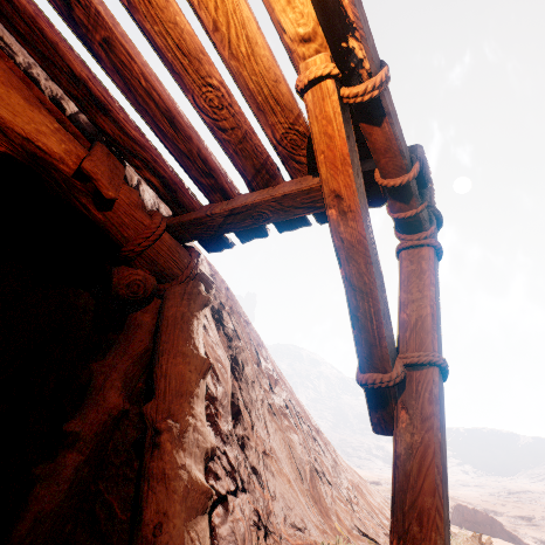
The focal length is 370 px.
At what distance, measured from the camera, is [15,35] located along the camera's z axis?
2567mm

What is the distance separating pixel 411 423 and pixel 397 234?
1298 mm

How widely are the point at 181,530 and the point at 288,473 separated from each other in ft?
9.10

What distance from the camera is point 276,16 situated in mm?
2089

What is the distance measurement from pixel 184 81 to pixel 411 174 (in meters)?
1.65

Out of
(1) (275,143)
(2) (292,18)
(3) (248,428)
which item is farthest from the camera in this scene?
(3) (248,428)

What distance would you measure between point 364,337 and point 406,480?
0.74 meters

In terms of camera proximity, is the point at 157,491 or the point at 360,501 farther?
the point at 360,501

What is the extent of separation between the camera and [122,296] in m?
3.46

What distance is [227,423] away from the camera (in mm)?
3406

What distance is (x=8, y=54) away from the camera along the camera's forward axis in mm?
2826

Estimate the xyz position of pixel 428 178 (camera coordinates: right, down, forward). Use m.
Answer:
(1.08, -0.65, 2.52)

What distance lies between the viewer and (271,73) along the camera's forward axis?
2.36 meters

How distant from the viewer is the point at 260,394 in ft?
17.5

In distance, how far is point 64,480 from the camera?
284 centimetres

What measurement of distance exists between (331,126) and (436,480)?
1889 mm

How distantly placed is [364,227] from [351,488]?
222 inches

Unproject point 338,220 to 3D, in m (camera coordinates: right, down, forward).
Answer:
(0.37, -0.29, 2.07)

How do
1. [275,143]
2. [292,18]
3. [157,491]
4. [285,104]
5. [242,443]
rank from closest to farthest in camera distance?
1. [292,18]
2. [157,491]
3. [285,104]
4. [275,143]
5. [242,443]

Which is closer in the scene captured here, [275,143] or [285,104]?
[285,104]

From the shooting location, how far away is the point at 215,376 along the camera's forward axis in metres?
3.62

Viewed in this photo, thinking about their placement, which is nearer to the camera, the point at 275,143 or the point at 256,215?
the point at 275,143

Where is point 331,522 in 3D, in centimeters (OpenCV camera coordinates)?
(74, 310, 472)
